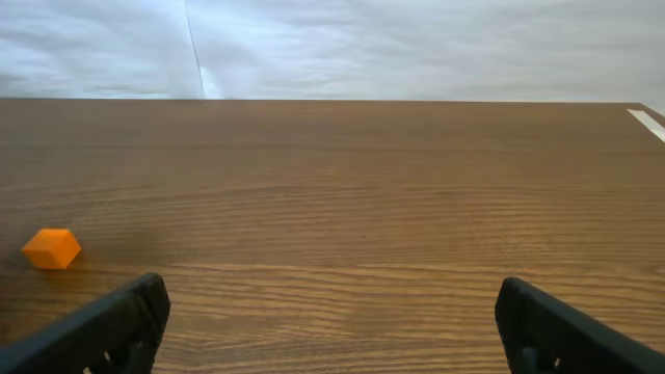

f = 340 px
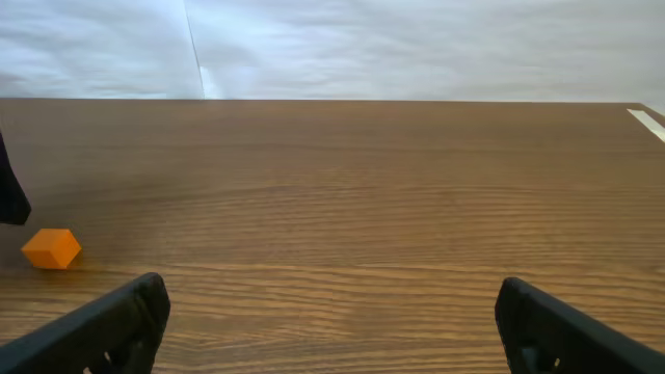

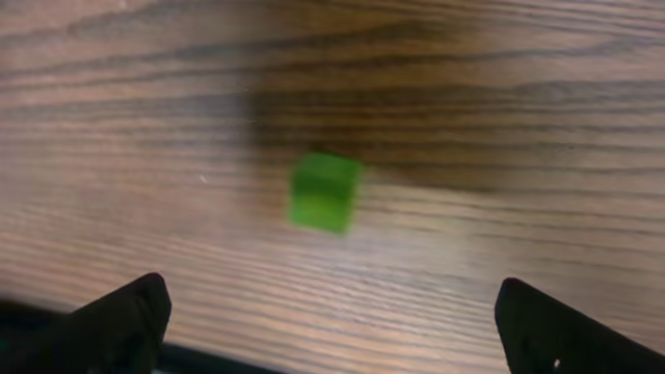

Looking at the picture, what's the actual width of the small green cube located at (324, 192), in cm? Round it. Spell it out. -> three centimetres
